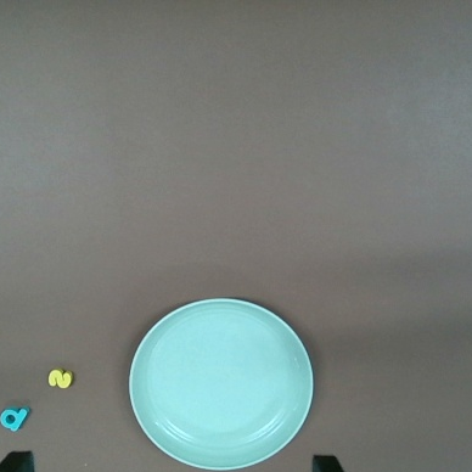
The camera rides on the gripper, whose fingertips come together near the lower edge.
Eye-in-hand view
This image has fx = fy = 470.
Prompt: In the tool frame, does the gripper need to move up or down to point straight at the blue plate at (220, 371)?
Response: down

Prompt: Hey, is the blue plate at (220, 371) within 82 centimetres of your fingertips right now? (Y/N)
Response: Y

